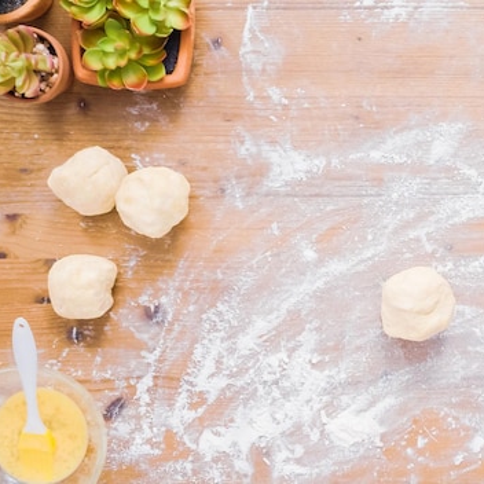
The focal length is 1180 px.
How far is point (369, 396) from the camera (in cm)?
97.6
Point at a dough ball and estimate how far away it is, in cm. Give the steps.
Location: (88, 180)
Opposite edges: (55, 194), (125, 167)
Span in the image = √((125 - 55)² + (194 - 167)²) = 75 px
Physical span ≈ 6.0 cm
Depth = focal length × physical span / span in the image = 1180 × 6.0 / 75 = 94.4 cm
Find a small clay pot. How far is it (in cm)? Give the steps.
Location: (61, 73)
Opposite edges: (35, 103), (62, 46)
Span in the image = √((62 - 35)² + (103 - 46)²) = 63 px
Physical span ≈ 5.2 cm
Depth = focal length × physical span / span in the image = 1180 × 5.2 / 63 = 97.4 cm
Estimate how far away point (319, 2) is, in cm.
97.6
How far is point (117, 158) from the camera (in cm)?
96.6
